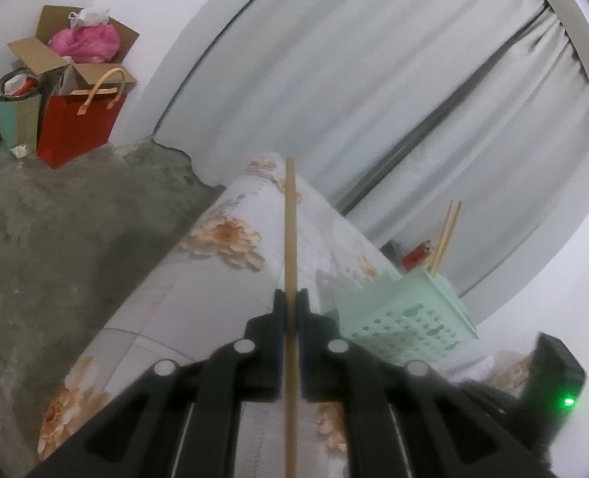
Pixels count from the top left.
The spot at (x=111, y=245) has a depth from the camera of 0.632 m.
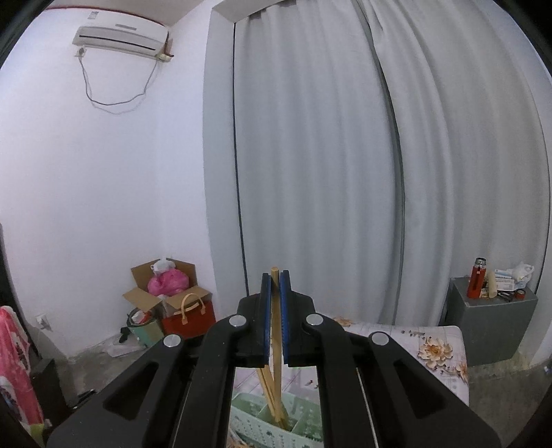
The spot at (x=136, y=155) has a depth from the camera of 1.246 m.
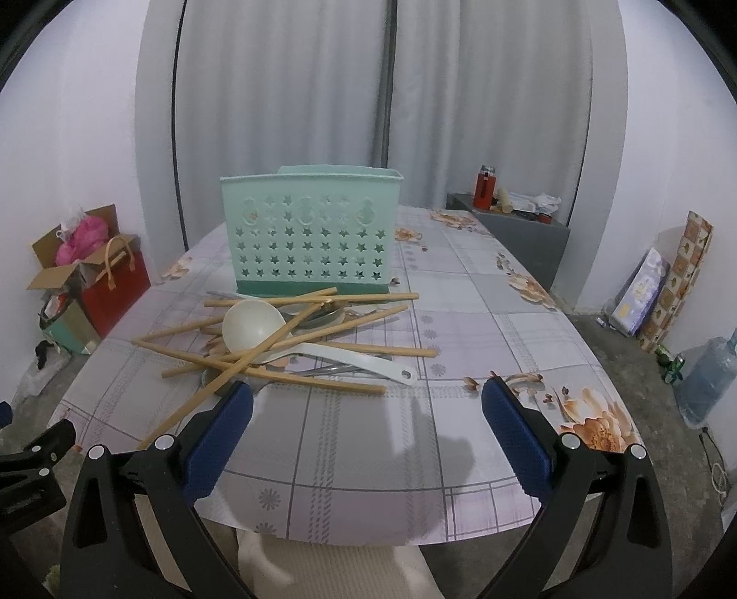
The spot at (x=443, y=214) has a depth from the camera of 0.664 m.
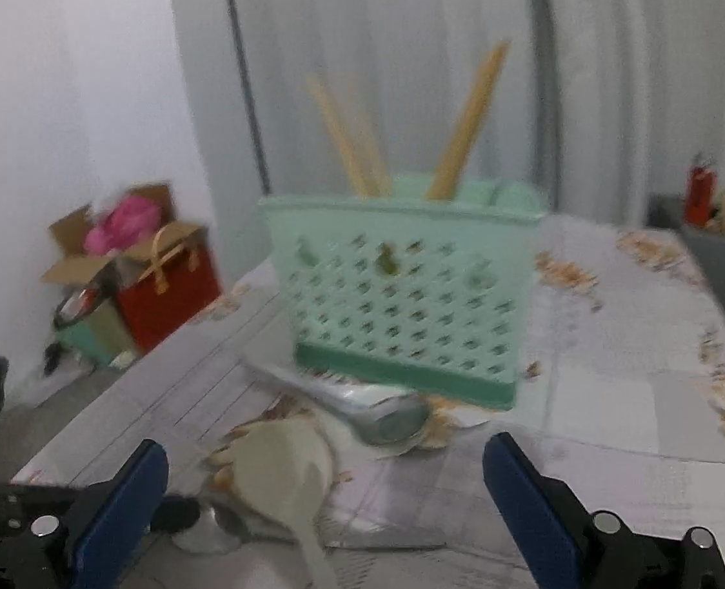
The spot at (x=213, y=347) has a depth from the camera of 0.357 m.
